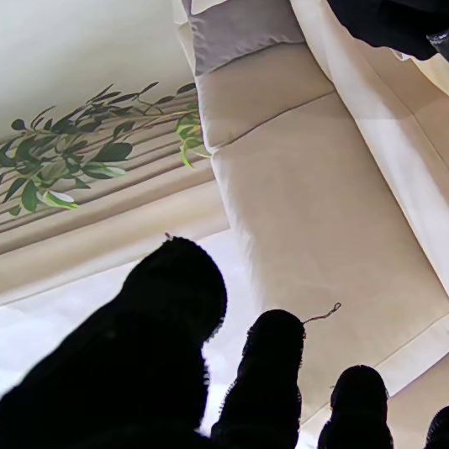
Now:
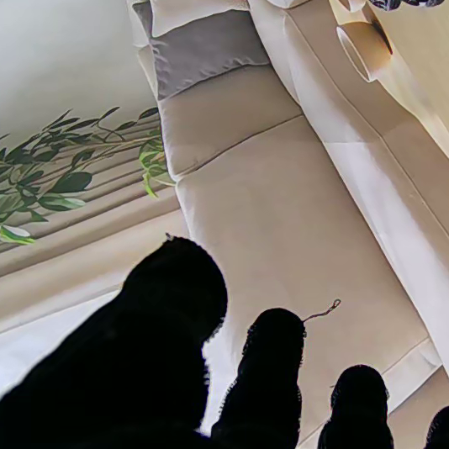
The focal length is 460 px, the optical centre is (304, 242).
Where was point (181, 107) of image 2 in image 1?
[217, 82]
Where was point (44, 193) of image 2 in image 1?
[88, 162]
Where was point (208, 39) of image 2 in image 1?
[245, 17]
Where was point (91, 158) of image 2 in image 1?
[131, 130]
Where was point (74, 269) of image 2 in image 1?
[113, 234]
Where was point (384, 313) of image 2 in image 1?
[410, 287]
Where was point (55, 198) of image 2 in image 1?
[98, 166]
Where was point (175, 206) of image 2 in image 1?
[210, 177]
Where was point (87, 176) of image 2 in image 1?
[127, 146]
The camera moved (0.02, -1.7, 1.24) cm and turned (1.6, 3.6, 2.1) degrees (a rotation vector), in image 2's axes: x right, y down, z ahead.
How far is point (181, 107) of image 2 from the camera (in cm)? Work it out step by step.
In image 1: (217, 82)
Lens distortion: small
With the camera's turn undone = (217, 82) rotated by (-1.6, -3.6, -2.1) degrees = (182, 98)
Disparity in y = 98 - 107 = -9 px, too small to triangulate
Depth ≈ 66.9 cm
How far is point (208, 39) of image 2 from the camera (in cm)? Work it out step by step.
In image 1: (245, 17)
Lens distortion: small
With the camera's turn undone = (245, 17) rotated by (-1.6, -3.6, -2.1) degrees = (208, 33)
Disparity in y = 33 - 39 = -6 px, too small to triangulate
Depth ≈ 75.3 cm
